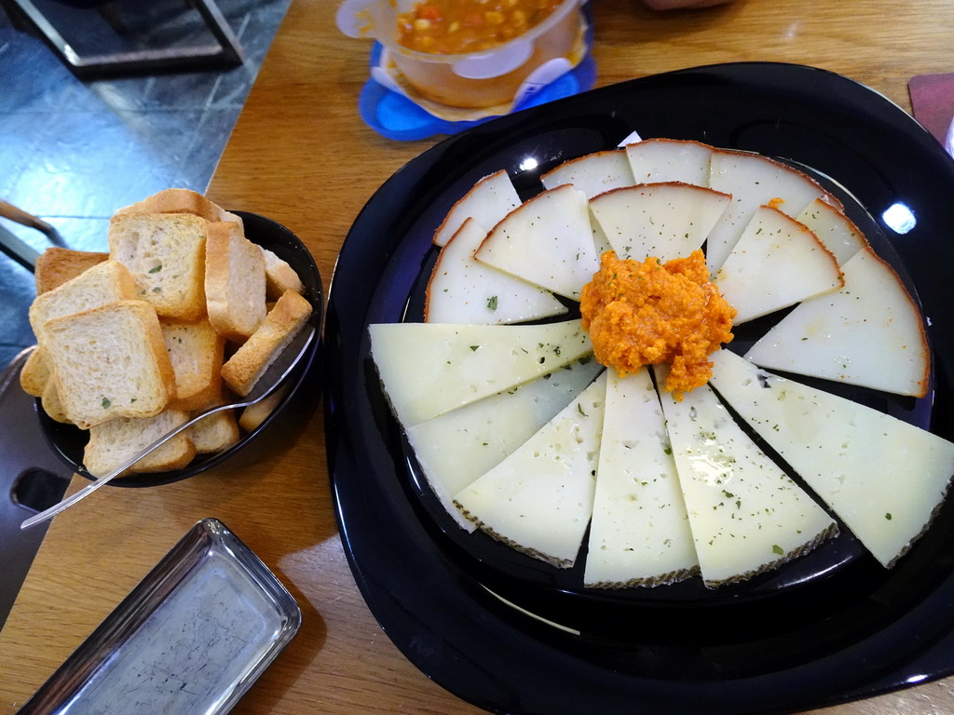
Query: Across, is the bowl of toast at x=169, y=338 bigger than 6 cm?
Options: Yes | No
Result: Yes
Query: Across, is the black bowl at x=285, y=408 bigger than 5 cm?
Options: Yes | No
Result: Yes
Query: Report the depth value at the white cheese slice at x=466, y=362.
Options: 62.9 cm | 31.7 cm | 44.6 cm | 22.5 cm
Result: 31.7 cm
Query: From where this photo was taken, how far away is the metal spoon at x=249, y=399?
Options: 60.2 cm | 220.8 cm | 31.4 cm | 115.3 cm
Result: 31.4 cm
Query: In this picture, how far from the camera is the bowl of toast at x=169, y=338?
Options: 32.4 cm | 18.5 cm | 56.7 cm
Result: 32.4 cm
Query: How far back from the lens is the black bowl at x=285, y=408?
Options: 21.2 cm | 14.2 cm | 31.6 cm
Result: 31.6 cm
